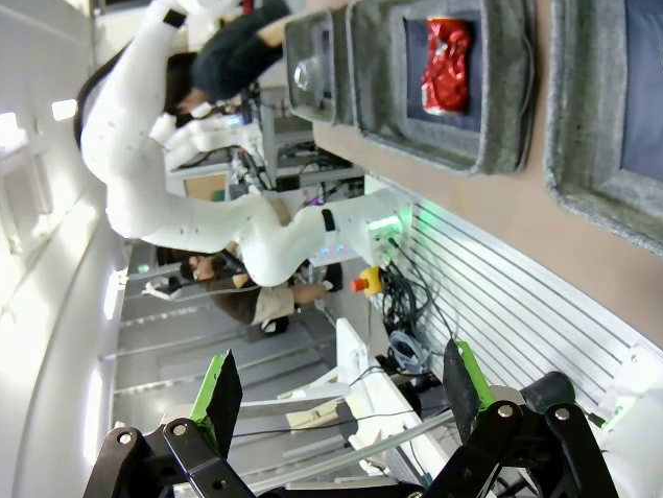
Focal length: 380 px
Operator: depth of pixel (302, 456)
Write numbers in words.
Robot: three hundred one centimetres
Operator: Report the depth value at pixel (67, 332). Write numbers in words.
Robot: two hundred sixty-eight centimetres
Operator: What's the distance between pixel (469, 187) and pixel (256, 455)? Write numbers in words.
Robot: three hundred twenty-three centimetres
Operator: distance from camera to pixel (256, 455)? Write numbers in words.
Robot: two hundred ninety-six centimetres
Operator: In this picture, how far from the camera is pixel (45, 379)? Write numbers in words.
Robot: two hundred five centimetres
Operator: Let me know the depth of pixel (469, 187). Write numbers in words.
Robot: forty-eight centimetres
